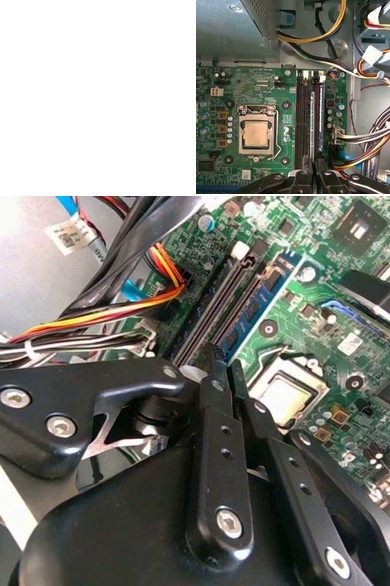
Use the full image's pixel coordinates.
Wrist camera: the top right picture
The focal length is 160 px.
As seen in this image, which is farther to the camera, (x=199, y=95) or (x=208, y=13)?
(x=199, y=95)

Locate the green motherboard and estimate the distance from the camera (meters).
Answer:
(211, 88), 0.209 meters

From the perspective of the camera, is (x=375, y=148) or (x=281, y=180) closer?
(x=281, y=180)

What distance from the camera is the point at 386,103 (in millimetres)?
228

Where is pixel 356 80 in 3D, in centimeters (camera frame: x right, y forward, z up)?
(8.9, 21.9, 2.4)

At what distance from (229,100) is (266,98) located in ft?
0.163

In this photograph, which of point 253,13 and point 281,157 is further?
point 281,157

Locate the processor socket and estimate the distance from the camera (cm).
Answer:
[257,133], 21.3 cm

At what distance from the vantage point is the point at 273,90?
0.716ft

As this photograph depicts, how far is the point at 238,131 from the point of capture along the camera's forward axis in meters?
0.216

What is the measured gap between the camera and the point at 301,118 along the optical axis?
0.696 feet

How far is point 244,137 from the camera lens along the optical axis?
0.704 ft

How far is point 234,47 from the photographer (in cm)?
16.2

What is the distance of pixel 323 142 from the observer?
8.06 inches

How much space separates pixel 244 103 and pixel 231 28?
120 millimetres

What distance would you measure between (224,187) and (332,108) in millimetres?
179

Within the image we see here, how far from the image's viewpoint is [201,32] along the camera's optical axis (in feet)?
0.419

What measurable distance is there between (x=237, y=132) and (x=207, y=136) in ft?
0.141

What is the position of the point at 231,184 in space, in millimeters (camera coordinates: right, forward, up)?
(-83, 219, -118)
